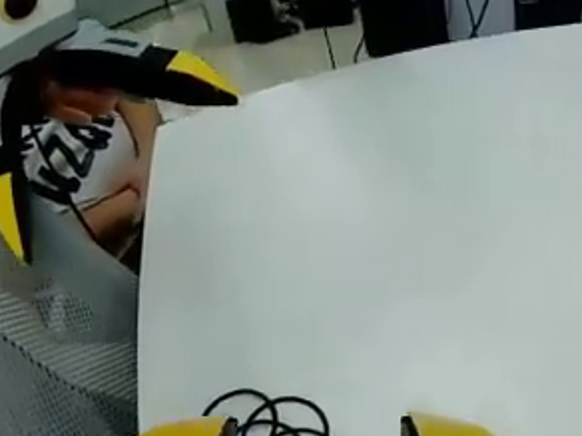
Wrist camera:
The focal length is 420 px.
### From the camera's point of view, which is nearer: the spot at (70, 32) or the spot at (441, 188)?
It's the spot at (70, 32).

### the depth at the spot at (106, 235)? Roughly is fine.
0.65 meters, roughly.

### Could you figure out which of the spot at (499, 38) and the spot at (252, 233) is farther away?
The spot at (499, 38) is further.

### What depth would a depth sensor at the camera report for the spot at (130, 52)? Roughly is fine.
0.23 meters from the camera.

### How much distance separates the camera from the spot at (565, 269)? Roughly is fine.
0.22 meters.

